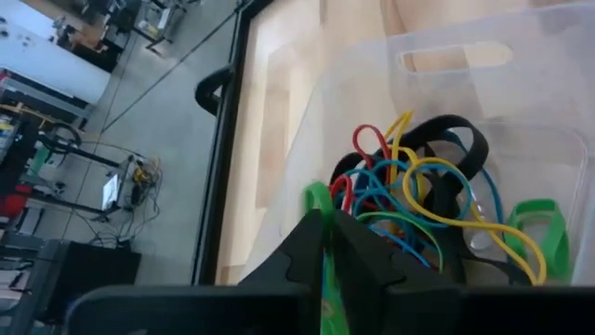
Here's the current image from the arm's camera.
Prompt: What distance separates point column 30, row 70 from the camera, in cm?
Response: 397.2

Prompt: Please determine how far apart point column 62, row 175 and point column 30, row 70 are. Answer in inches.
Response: 59.6

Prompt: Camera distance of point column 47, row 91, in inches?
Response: 166.0

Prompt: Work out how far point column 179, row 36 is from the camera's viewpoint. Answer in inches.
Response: 141.7

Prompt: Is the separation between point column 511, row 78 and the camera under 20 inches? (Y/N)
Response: Y

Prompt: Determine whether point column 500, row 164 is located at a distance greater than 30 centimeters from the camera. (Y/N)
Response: N

